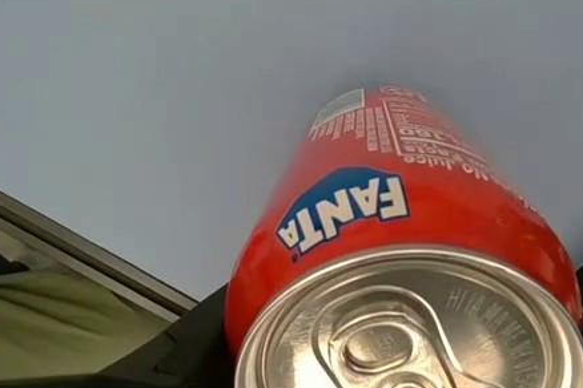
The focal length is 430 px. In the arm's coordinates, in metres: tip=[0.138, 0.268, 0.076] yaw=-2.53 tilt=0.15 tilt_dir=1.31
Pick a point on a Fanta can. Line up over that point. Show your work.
Fanta can: at (403, 312)
Where the gripper would land: (391, 307)
Gap right in the picture ~ 0.002 m
Gap up in the picture ~ 0.025 m
Picture right, in the arm's axes = (cos(yaw), sin(yaw)) = (cos(-2.53), sin(-2.53)) = (-0.819, -0.574)
Picture up, in the arm's axes = (-sin(yaw), cos(yaw)) = (0.574, -0.819)
Move = gap right * picture right + gap up * picture up = 0.002 * (-0.819, -0.574) + 0.025 * (0.574, -0.819) = (0.013, -0.022) m
New position = tip + move = (0.138, 0.268) + (0.013, -0.022) = (0.151, 0.246) m
Length of the move = sqrt(0.013**2 + (-0.022)**2) = 0.026 m
Already lined up (within 0.02 m)? 0.026 >= 0.02, so no
